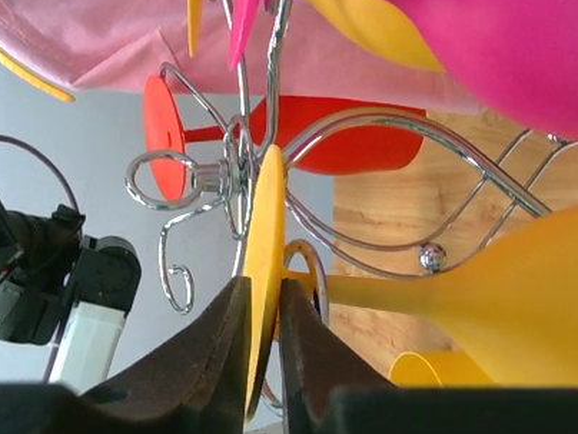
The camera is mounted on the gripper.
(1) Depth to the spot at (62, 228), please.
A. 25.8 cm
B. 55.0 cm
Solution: B
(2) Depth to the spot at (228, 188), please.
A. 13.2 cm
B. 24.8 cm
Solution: B
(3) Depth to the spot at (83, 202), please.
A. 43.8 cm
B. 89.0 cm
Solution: B
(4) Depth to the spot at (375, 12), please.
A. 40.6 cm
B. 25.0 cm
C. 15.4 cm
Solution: B
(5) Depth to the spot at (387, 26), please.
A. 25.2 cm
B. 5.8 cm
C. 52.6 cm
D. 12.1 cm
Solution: A
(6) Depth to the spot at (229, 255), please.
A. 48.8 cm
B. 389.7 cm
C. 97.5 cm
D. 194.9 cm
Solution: C
